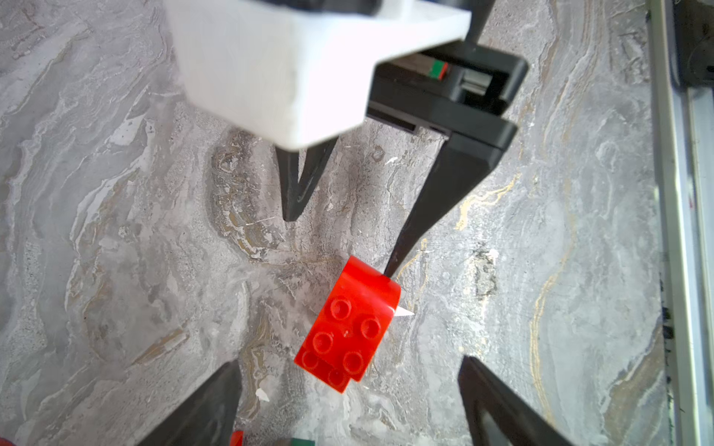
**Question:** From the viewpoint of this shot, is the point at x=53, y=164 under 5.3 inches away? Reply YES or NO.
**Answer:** NO

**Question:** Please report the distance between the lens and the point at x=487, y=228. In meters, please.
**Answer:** 0.219 meters

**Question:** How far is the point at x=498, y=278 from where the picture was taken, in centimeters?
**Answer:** 21.4 centimeters

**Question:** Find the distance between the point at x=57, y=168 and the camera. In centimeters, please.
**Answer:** 22.8 centimeters

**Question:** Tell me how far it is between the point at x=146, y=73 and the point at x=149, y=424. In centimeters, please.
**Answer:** 29.2 centimeters

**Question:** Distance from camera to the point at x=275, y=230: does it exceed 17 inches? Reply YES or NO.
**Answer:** NO

